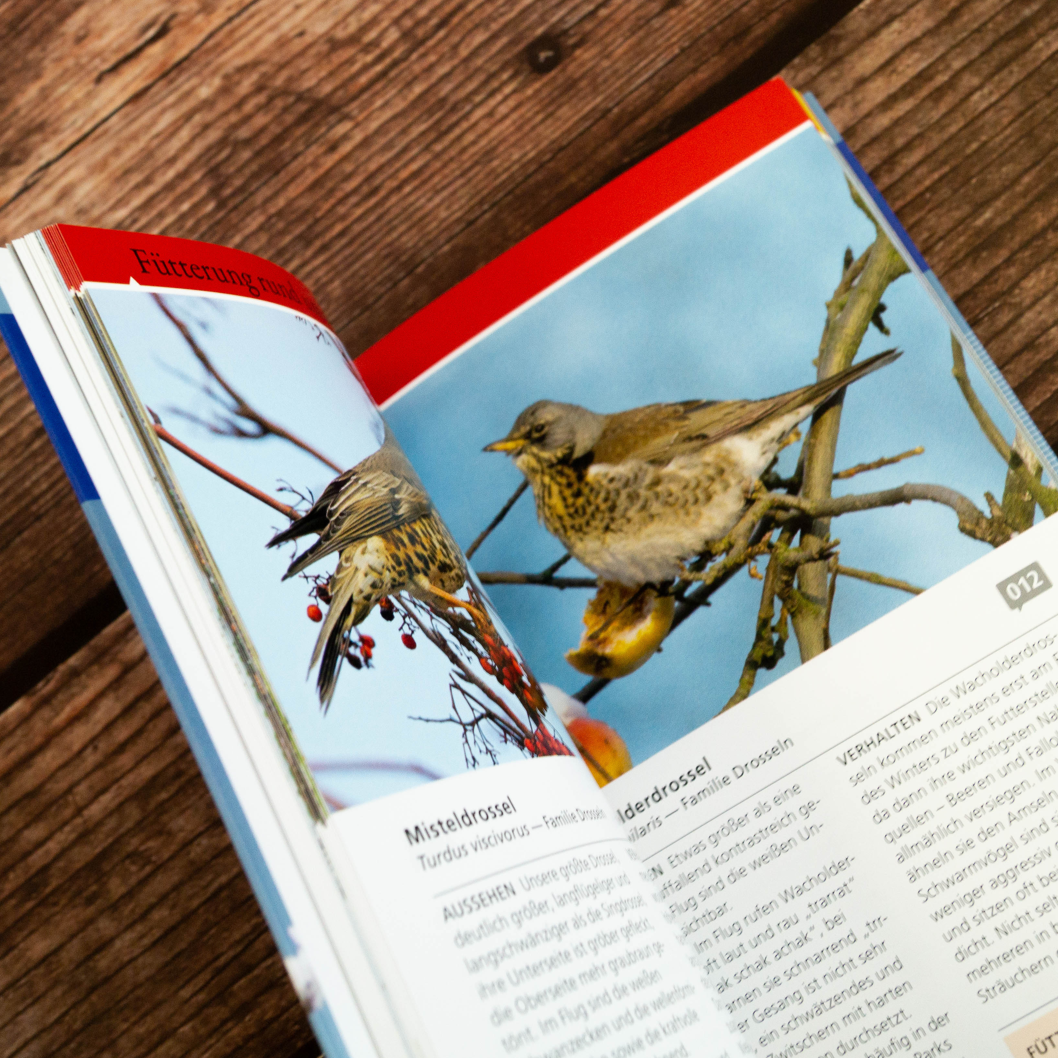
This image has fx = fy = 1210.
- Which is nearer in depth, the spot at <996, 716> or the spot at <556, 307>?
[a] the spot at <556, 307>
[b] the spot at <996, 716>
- [b]
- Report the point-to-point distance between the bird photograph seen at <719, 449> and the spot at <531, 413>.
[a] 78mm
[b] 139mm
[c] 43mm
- [c]
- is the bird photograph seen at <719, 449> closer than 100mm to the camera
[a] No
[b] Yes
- [a]
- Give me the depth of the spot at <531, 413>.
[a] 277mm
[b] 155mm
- [a]
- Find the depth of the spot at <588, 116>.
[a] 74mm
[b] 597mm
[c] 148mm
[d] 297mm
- [d]
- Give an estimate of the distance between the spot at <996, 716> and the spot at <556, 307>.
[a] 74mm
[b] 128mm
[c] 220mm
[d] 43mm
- [b]
